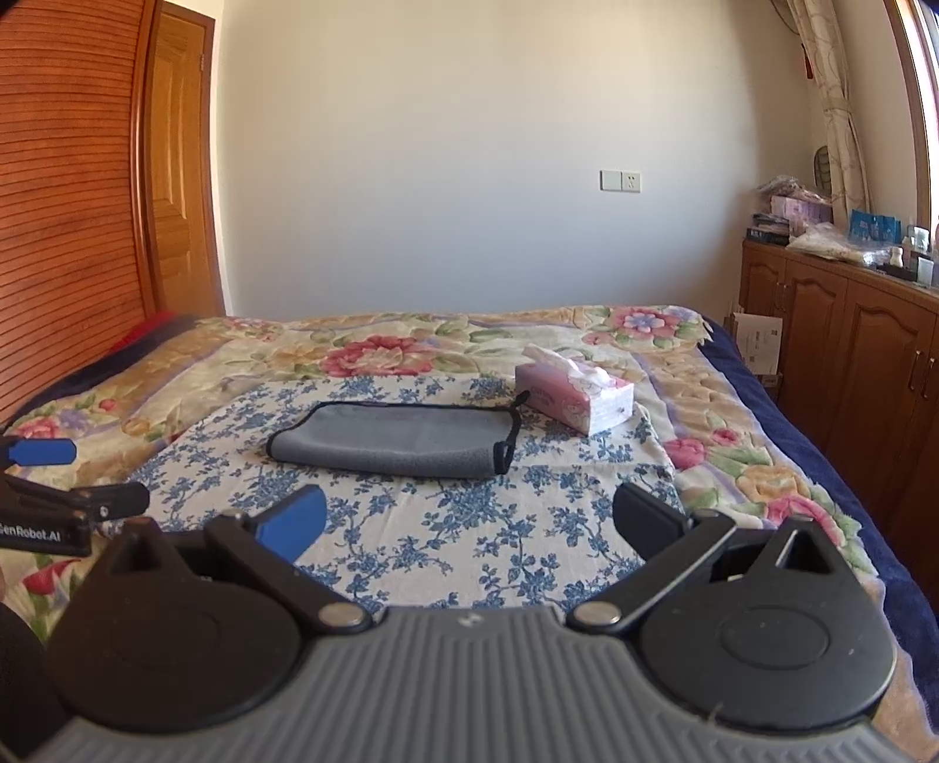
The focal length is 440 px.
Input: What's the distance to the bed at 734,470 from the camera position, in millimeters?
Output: 495
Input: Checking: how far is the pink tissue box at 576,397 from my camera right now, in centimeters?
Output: 55.4
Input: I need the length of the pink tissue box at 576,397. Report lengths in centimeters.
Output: 18.2
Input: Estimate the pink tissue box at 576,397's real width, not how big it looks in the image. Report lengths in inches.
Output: 3.4
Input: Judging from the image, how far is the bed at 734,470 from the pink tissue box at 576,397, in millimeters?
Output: 243
